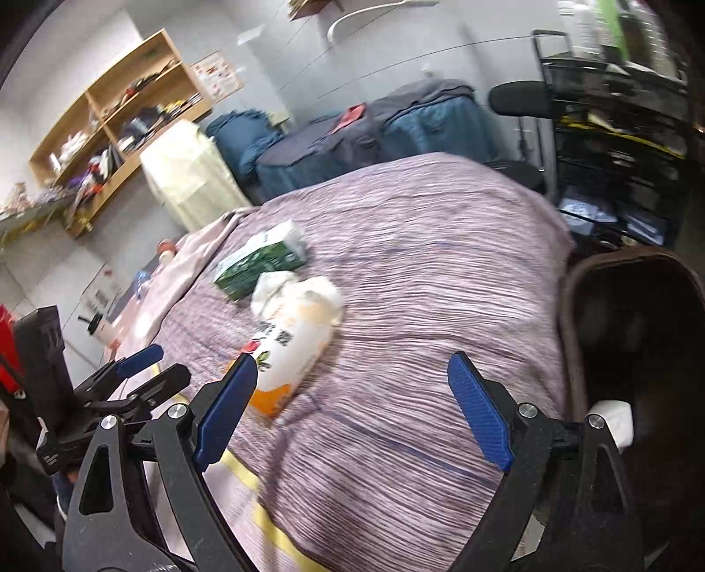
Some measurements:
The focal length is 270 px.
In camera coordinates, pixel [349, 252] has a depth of 300mm.
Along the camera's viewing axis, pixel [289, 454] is 152mm out.
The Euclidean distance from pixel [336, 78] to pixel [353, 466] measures 2108mm.
